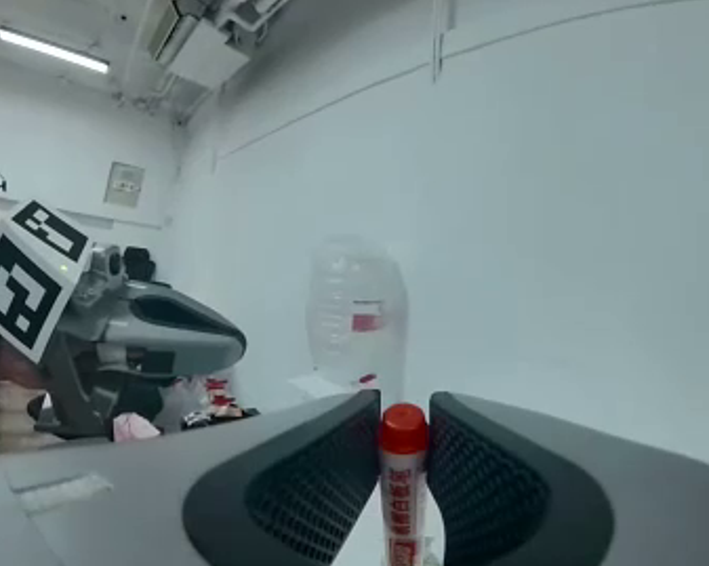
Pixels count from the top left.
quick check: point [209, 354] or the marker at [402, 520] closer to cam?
the marker at [402, 520]

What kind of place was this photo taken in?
An indoor room with white walls

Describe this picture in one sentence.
A gripper with two dark textured fingers holds a red-capped white marker in a white-walled room, with another handheld device carrying black-and-white square tags at the left.

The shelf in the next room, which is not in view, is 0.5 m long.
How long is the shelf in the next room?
The shelf in the next room is 0.5 m long.

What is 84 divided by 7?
12

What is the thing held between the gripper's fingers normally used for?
Writing on a whiteboard

